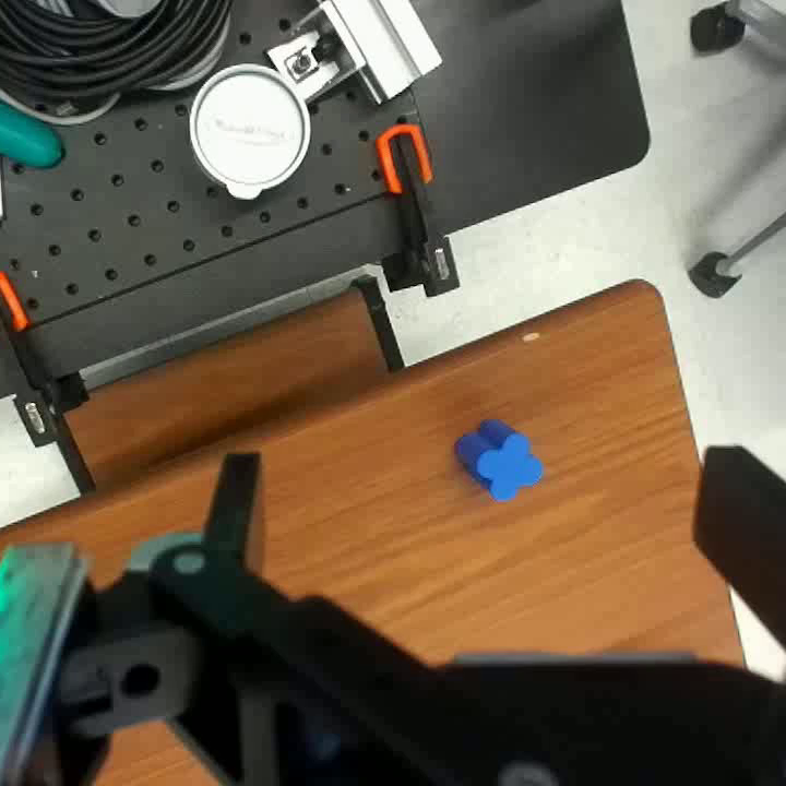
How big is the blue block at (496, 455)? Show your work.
Real size ≈ 4.8 cm
Edges: (478, 428), (520, 489)
Size in the image = √((520 − 478)² + (489 − 428)²) = 74 px
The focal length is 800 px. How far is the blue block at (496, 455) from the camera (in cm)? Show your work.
Depth = focal length × real size / size in the image = 800 × 4.8 / 74 = 51.9 cm
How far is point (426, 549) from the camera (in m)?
0.553
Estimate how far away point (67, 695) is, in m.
0.103
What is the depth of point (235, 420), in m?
1.251
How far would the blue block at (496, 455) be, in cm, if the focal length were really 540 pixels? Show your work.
Depth = focal length × real size / size in the image = 540 × 4.8 / 74 = 35.0 cm
